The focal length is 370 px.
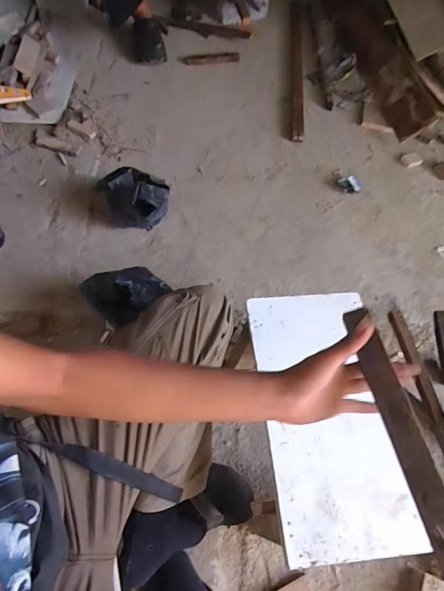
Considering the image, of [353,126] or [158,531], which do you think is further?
[353,126]

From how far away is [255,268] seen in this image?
1.017m

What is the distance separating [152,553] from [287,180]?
106.1cm

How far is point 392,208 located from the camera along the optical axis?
119.2 cm

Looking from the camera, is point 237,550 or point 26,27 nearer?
point 237,550

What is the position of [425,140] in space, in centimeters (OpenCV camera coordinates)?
(67.0, -50.9, 132.4)

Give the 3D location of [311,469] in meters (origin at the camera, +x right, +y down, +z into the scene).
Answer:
(0.137, 0.271, 0.567)

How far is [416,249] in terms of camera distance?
1113 mm

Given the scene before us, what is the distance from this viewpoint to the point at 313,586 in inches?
27.56

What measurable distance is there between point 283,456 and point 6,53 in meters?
1.562

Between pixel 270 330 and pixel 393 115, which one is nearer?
pixel 270 330

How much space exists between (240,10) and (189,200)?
3.227ft

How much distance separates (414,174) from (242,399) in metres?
1.156

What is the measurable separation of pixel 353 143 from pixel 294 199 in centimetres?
35.4

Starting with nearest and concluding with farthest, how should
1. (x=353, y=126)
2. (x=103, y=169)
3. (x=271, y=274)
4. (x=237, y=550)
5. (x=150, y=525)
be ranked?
1. (x=150, y=525)
2. (x=237, y=550)
3. (x=271, y=274)
4. (x=103, y=169)
5. (x=353, y=126)

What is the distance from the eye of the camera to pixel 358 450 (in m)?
0.590

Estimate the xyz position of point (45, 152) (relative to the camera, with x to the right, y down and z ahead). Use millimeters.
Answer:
(-559, -444, 1163)

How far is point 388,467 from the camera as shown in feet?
1.903

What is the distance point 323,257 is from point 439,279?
31.8cm

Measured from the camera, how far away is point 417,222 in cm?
115.9

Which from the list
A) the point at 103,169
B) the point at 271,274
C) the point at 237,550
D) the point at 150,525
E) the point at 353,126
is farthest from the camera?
the point at 353,126

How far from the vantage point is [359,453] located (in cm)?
58.8

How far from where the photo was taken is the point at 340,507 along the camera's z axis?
0.543 m
